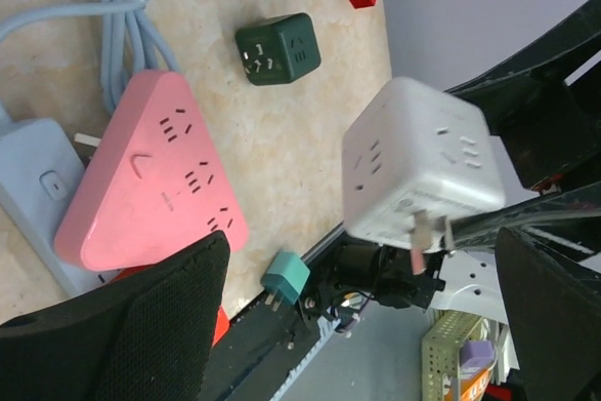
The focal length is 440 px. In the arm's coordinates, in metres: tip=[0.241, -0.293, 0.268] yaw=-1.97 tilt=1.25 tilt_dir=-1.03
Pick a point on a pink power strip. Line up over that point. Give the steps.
Pink power strip: pixel (154, 200)
Spot straight below the gripper: (34, 212)
Error right in the image ≈ 0.054 m
Error up in the image ≈ 0.006 m
Image right, in the arm's axes = (cos(yaw), sin(yaw)) = (cos(-1.97), sin(-1.97)) = (-0.389, -0.921)
Image up, in the arm's axes = (-sin(yaw), cos(yaw)) = (0.921, -0.389)
Move = error right × image right + error up × image up = 0.054 × (-0.389, -0.921) + 0.006 × (0.921, -0.389) = (-0.015, -0.052) m
New position = tip + move = (0.241, -0.293) + (-0.015, -0.052) = (0.226, -0.345) m
Distance to move = √((-0.015)² + (-0.052)²) = 0.054 m
Lined up to begin with (within 0.02 m)? 0.054 ≥ 0.02, so no
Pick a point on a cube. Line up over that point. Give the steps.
Cube: pixel (276, 44)
Spot straight below the gripper: (34, 212)
Error right in the image ≈ 0.186 m
Error up in the image ≈ 0.146 m
Image right, in the arm's axes = (cos(yaw), sin(yaw)) = (cos(-1.97), sin(-1.97)) = (-0.389, -0.921)
Image up, in the arm's axes = (-sin(yaw), cos(yaw)) = (0.921, -0.389)
Move = error right × image right + error up × image up = 0.186 × (-0.389, -0.921) + 0.146 × (0.921, -0.389) = (0.062, -0.228) m
New position = tip + move = (0.241, -0.293) + (0.062, -0.228) = (0.303, -0.521) m
Distance to move = √(0.062² + (-0.228)²) = 0.236 m
Lined up to begin with (within 0.02 m)? 0.236 ≥ 0.02, so no
